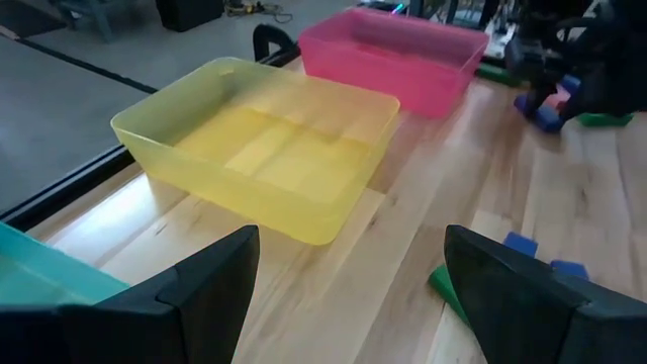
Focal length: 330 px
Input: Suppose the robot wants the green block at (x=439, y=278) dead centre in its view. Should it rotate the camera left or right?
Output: right
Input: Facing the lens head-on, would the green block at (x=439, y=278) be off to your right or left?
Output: left
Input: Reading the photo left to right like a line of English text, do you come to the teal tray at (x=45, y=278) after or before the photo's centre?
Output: before
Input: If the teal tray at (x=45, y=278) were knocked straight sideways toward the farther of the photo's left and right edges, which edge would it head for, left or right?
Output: right
